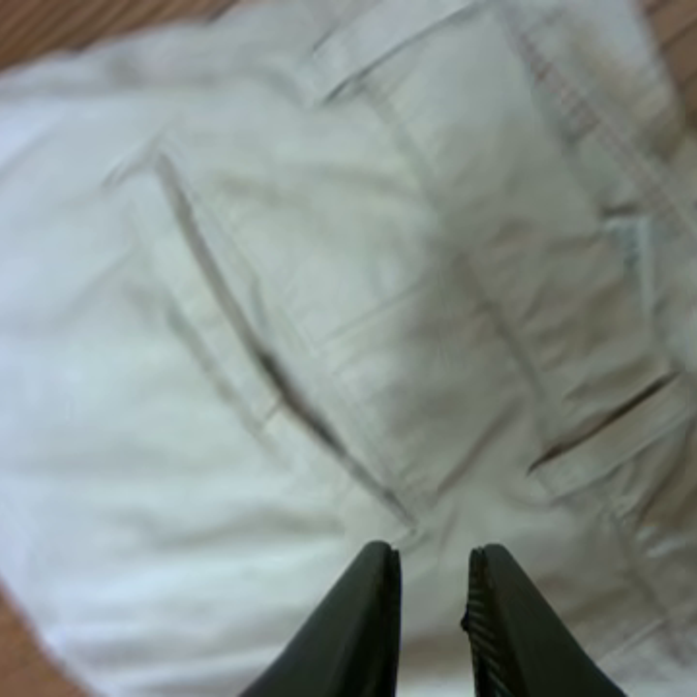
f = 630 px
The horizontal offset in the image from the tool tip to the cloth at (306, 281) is 4.0 centimetres to the left.
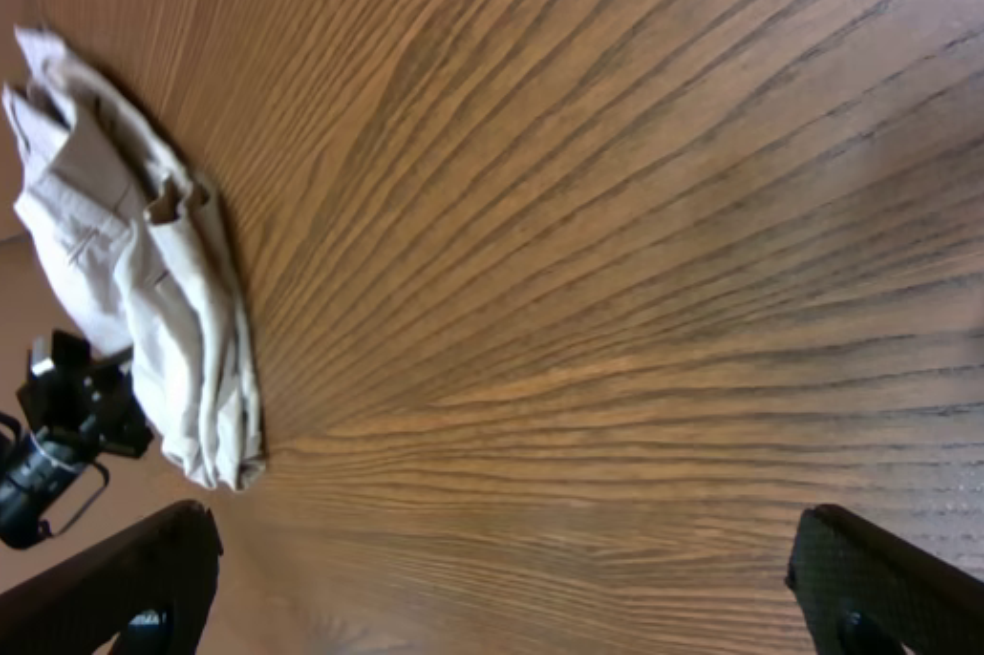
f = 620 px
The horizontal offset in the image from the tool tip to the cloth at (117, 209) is 24.9 centimetres to the left.
